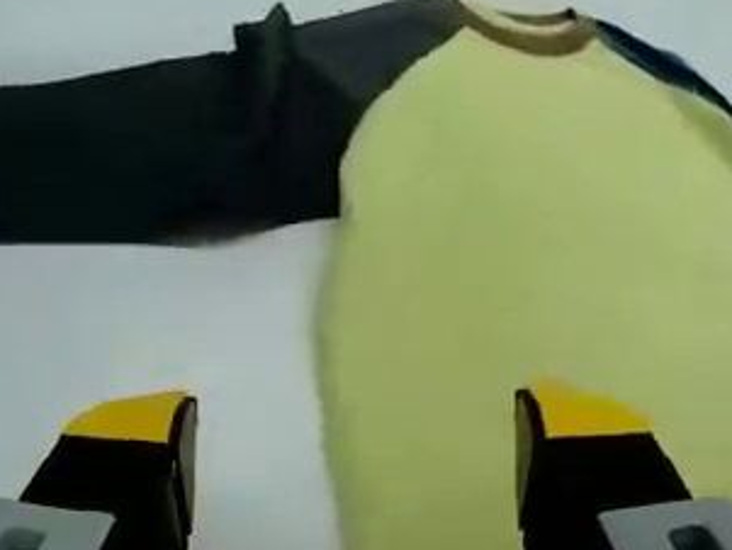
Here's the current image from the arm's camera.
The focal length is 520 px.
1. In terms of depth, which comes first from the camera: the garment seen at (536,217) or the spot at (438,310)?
The spot at (438,310).
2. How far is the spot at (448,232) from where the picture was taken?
Approx. 9.1 inches.
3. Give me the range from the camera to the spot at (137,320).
Approx. 7.5 inches.
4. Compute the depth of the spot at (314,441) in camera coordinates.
Approx. 7.1 inches.
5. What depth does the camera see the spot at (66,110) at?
Approx. 9.0 inches.
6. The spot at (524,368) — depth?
Approx. 8.0 inches.
